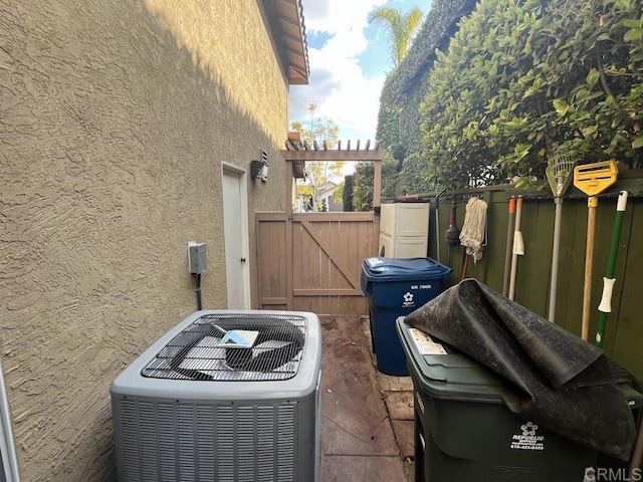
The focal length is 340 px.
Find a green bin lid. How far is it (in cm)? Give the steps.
Location: (447, 370)
Edges: (398, 333), (501, 402)
Size in the image = sqrt((501 - 398)^2 + (402 - 333)^2) = 124 px
Actual size ≈ 47.6 cm
Distance from the camera = focal length * actual size / size in the image = 340 * 47.6 / 124 = 130.5 cm
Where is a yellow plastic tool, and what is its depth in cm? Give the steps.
Location: (592, 188)
Edges: (584, 338), (596, 164)
Size in the image = sqrt((596 - 584)^2 + (338 - 164)^2) = 174 px
Actual size ≈ 75.7 cm
Distance from the camera = focal length * actual size / size in the image = 340 * 75.7 / 174 = 147.9 cm
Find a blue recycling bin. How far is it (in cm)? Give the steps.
Location: (397, 301)
Edges: (379, 370), (409, 258)
Size in the image = sqrt((409 - 379)^2 + (370 - 258)^2) = 116 px
Actual size ≈ 95.0 cm
Distance from the camera = focal length * actual size / size in the image = 340 * 95.0 / 116 = 278.4 cm
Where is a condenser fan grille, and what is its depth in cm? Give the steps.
Location: (233, 359)
Edges: (143, 370), (303, 339)
Size in the image = sqrt((303 - 143)^2 + (370 - 339)^2) = 163 px
Actual size ≈ 65.7 cm
Distance from the camera = focal length * actual size / size in the image = 340 * 65.7 / 163 = 137.0 cm
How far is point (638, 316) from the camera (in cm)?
134.0
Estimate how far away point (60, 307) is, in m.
1.195
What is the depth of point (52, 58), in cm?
116.0
